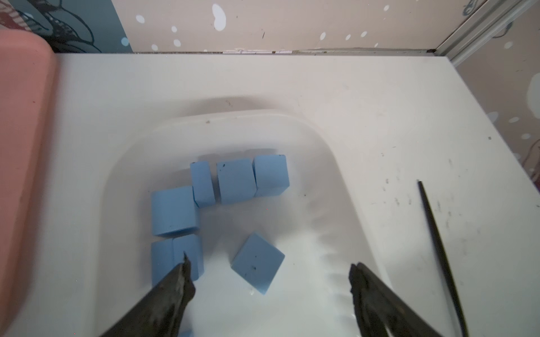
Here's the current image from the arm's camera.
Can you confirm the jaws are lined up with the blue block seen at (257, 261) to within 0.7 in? Nope
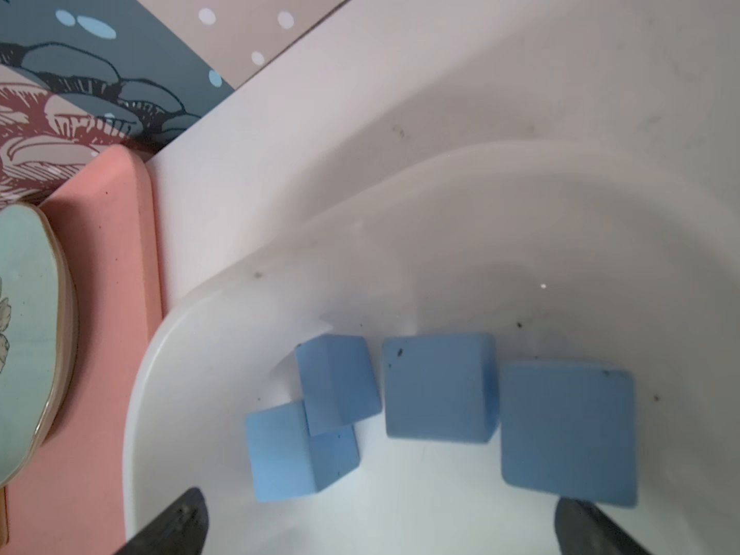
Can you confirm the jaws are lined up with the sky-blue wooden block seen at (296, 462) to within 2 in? Yep
